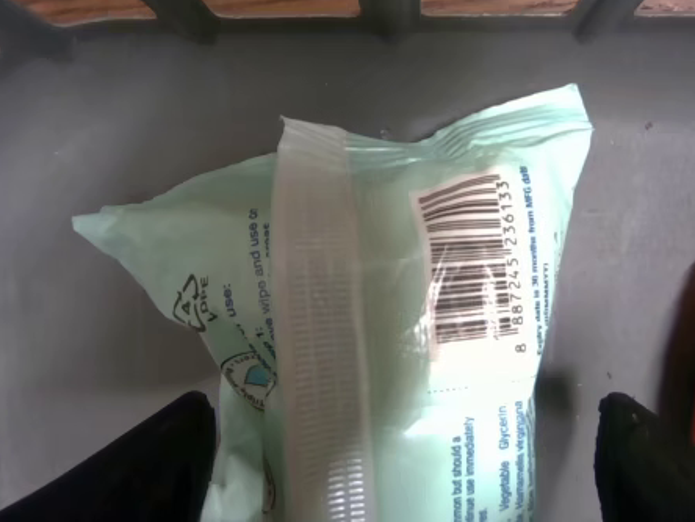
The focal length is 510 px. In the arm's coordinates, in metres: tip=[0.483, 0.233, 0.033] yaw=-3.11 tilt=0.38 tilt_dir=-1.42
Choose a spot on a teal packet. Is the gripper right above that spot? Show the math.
Teal packet: at (376, 355)
Going straight down, the gripper lands at: (392, 421)
Error right in the image ~ -0.001 m
Error up in the image ~ 0.021 m
Image right, in the arm's axes = (cos(yaw), sin(yaw)) = (cos(-3.11), sin(-3.11)) = (-1.000, -0.032)
Image up, in the arm's axes = (-sin(yaw), cos(yaw)) = (0.032, -1.000)
Move = error right * image right + error up * image up = -0.001 * (-1.000, -0.032) + 0.021 * (0.032, -1.000) = (0.002, -0.021) m
Target = tip + move = (0.483, 0.233) + (0.002, -0.021) = (0.485, 0.212) m
Length of the move = sqrt(0.002**2 + (-0.021)**2) = 0.021 m
Lined up (within 0.02 m)? 0.021 >= 0.02, so no
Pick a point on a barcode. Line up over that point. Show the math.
Barcode: at (460, 207)
Going straight down, the gripper lands at: (392, 421)
Error right in the image ~ 0.010 m
Error up in the image ~ 0.041 m
Image right, in the arm's axes = (cos(yaw), sin(yaw)) = (cos(-3.11), sin(-3.11)) = (-1.000, -0.032)
Image up, in the arm's axes = (-sin(yaw), cos(yaw)) = (0.032, -1.000)
Move = error right * image right + error up * image up = 0.010 * (-1.000, -0.032) + 0.041 * (0.032, -1.000) = (-0.009, -0.041) m
Target = tip + move = (0.483, 0.233) + (-0.009, -0.041) = (0.474, 0.192) m
Length of the move = sqrt((-0.009)**2 + (-0.041)**2) = 0.042 m
Lined up already (within 0.02 m)? 0.042 >= 0.02, so no
